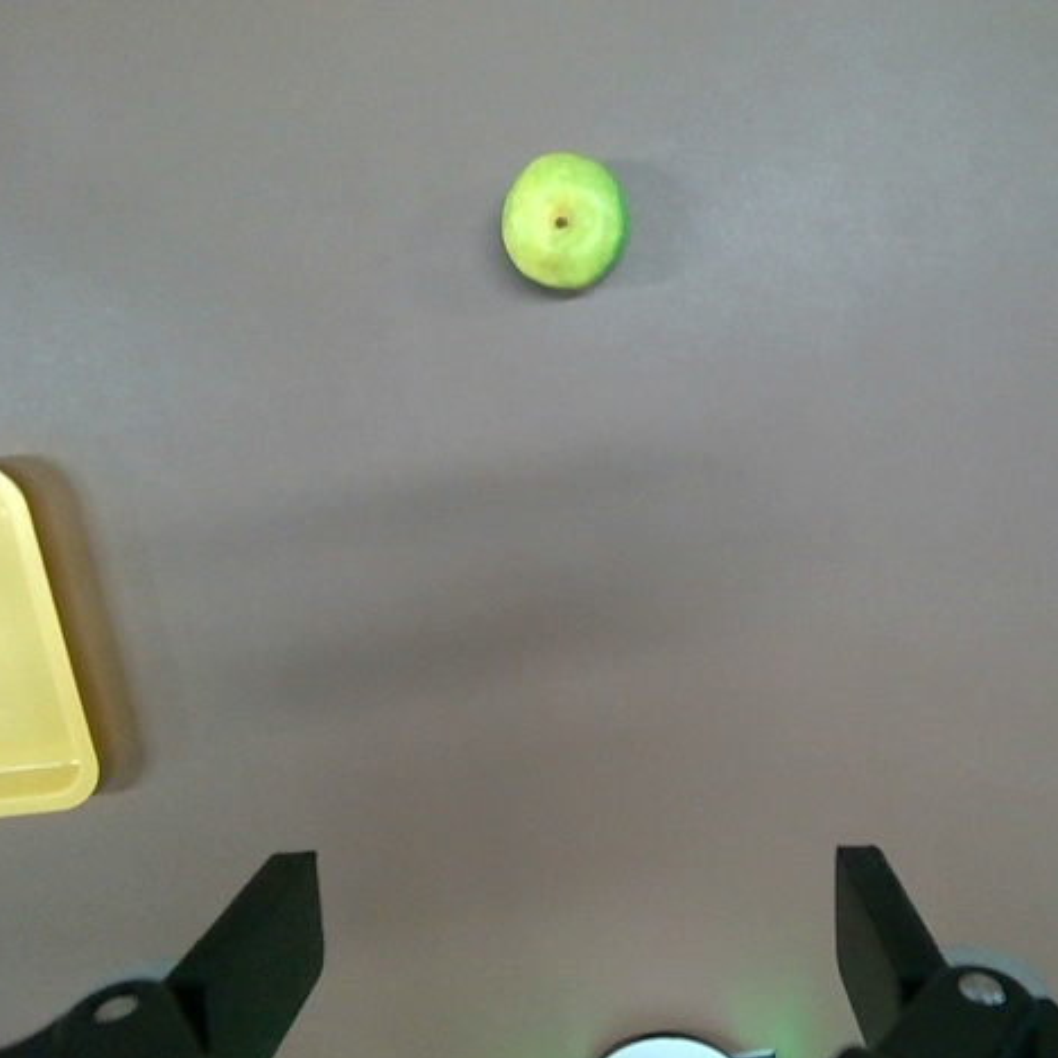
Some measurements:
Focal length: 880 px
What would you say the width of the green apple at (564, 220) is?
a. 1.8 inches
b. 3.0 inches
b
